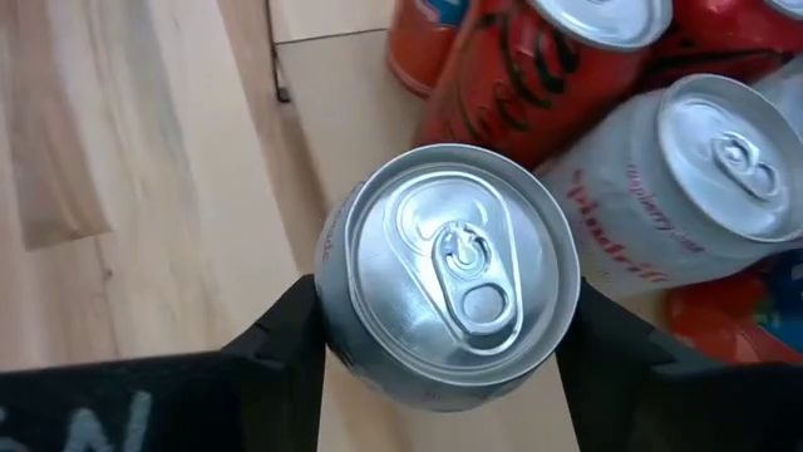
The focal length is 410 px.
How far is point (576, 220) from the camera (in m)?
0.137
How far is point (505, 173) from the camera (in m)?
0.095
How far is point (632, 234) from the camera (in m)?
0.118
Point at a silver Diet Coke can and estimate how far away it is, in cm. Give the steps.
Position in the image: (447, 268)
Opposite edges: (351, 368), (542, 185)
Apparent span = √((542 − 351)² + (368 − 185)²) = 265 px
Real span ≈ 5.9 cm
Distance = focal length × real span / apparent span = 410 × 5.9 / 265 = 9.1 cm
